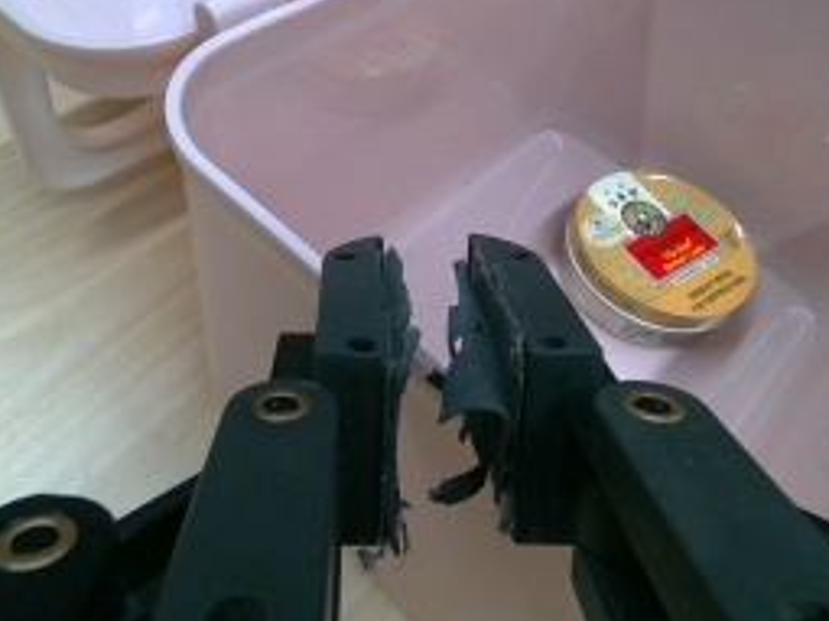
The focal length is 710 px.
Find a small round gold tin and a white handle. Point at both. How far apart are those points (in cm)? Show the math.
Small round gold tin: pixel (661, 255), depth ≈ 26.3 cm
White handle: pixel (73, 157), depth ≈ 25.3 cm
Difference across the image ≈ 21.8 cm
Depth difference = 26.3 - 25.3 = 1.0 cm
Distance = √(difference across the image² + depth difference²) = √(21.8² + 1.0²) = 21.8 cm
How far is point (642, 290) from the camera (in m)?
0.252
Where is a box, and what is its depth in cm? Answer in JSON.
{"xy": [661, 24], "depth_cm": 27.0}
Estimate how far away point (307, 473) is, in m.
0.062
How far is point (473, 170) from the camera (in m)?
0.300
